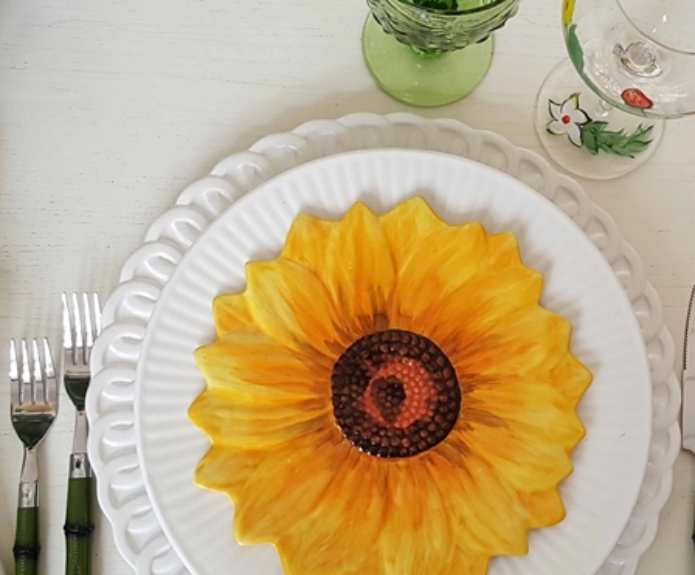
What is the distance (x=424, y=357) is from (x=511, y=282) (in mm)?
74

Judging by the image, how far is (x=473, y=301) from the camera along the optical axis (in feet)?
1.96

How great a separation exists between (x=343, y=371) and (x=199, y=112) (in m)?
0.23

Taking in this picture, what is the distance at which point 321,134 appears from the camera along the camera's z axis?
635 mm

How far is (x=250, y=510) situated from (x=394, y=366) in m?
0.13

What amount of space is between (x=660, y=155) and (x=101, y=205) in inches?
16.4

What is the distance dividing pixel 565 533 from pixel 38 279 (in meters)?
0.40

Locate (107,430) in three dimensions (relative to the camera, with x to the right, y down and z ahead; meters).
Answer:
(-0.16, 0.10, 0.60)

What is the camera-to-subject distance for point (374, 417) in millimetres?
587

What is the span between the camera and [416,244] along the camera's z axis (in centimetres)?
60

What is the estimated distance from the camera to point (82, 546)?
0.61 metres

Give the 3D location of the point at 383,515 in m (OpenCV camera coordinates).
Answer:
(0.02, 0.14, 0.58)

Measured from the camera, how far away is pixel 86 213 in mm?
664

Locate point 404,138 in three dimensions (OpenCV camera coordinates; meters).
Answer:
(0.04, -0.11, 0.65)

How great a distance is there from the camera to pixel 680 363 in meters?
0.67

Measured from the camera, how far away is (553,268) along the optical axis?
2.01 feet

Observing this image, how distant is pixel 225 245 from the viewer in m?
0.60

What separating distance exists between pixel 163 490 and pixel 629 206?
15.4 inches
